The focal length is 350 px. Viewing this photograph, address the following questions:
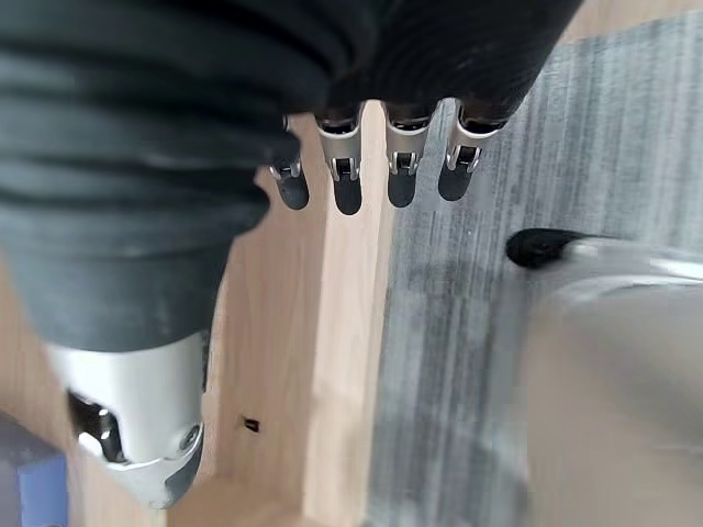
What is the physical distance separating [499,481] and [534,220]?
0.443 m

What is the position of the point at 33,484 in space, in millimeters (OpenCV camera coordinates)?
(-272, 186, 307)

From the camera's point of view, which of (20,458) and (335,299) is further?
(335,299)

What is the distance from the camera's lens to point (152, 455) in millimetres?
62

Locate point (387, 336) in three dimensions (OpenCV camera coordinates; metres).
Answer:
(0.102, 0.110, 0.665)

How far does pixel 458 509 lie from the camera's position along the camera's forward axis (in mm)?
613

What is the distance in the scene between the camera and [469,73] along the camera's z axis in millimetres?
72

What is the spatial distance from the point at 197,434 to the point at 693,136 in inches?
28.09

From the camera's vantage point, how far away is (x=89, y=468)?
0.313 metres

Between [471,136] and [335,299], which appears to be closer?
[471,136]

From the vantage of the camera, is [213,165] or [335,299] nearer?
[213,165]

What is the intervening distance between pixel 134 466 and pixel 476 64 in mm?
99

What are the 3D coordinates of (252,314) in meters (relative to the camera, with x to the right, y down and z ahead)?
(-0.168, 0.071, 0.701)

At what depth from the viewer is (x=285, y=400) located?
0.667m

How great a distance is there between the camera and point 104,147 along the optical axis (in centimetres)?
4.2

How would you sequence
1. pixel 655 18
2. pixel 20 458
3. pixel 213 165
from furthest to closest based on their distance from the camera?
1. pixel 655 18
2. pixel 20 458
3. pixel 213 165

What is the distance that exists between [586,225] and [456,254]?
0.193 m

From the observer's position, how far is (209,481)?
710 mm

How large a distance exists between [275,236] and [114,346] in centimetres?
64.2

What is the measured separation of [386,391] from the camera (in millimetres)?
665

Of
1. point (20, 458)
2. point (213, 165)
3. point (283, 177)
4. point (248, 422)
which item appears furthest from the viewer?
point (248, 422)

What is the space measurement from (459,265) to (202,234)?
60.8 cm

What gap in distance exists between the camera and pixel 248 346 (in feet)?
2.311
